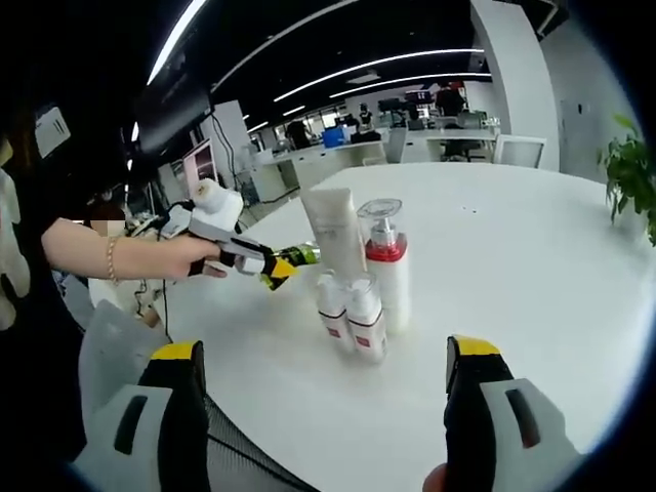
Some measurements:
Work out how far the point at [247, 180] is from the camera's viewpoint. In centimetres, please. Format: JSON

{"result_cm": 381.3}

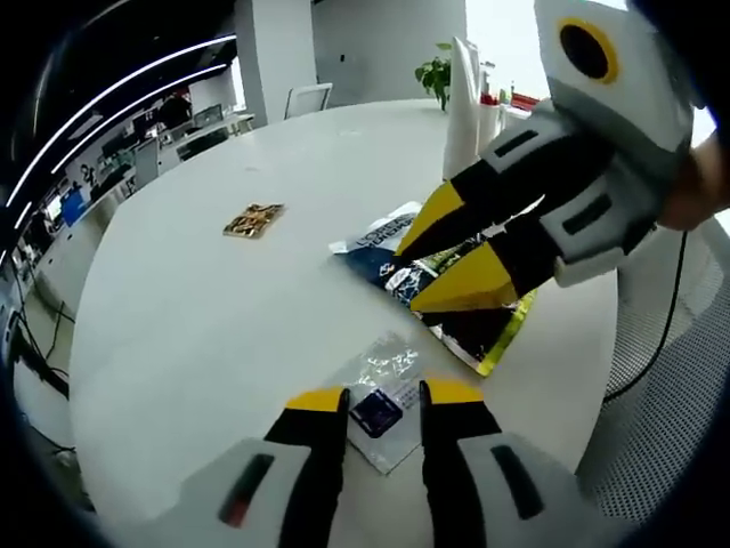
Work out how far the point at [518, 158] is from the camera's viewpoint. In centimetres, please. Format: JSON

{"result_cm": 8.8}

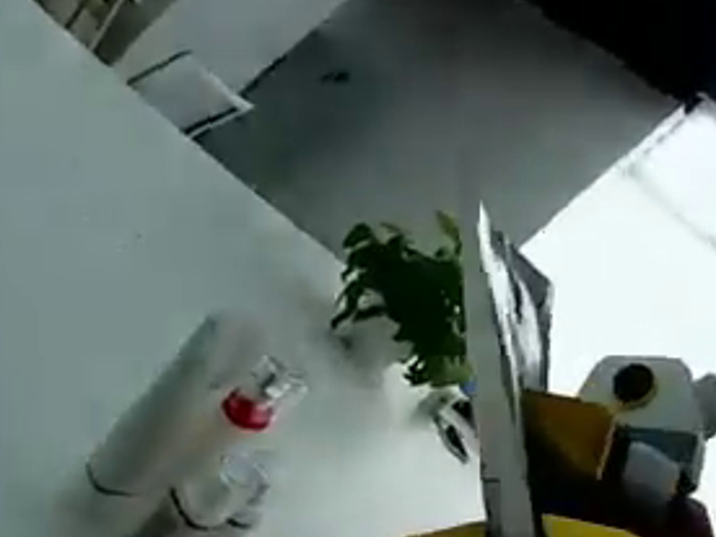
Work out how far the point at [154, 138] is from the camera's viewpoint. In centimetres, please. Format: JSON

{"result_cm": 103.4}

